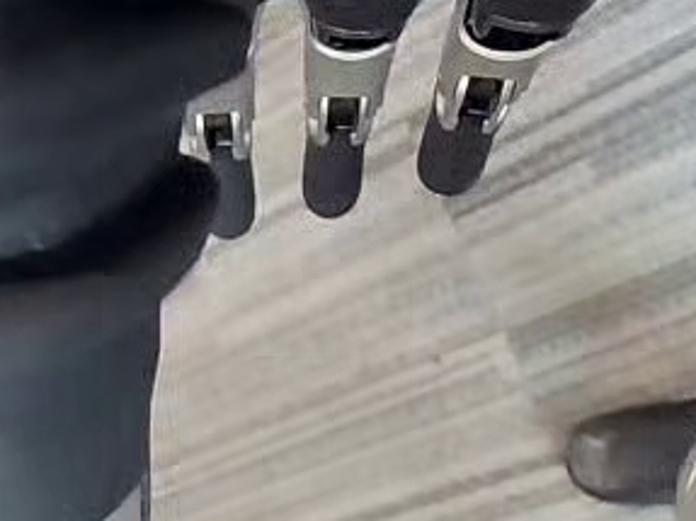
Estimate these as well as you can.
- Let me know the depth of pixel 372,279. Answer in mm.
- 584 mm.
- How far from the camera would you say pixel 665,420 is? Answer in mm.
- 508 mm.
- What is the distance between the camera and pixel 619,144? Answer in mm.
- 551 mm.
- Could you estimate how far pixel 234,15 is from the camera? Answer in mm.
- 61 mm.
- Of pixel 592,27 and pixel 469,175, which sits deeper in the scene?
- Pixel 592,27.
